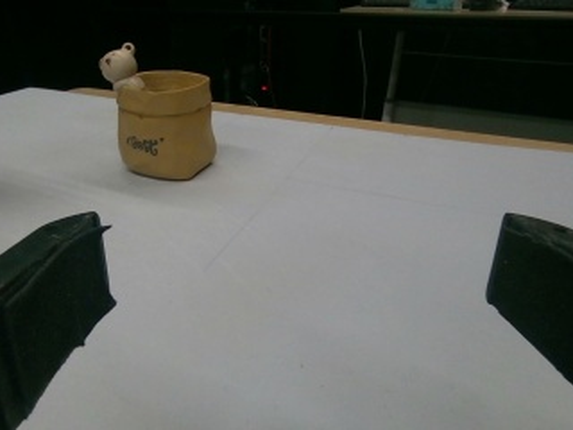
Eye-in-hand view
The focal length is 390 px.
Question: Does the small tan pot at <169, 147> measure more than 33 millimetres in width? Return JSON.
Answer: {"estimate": true}

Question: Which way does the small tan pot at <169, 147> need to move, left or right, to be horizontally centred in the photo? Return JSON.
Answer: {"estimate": "right"}

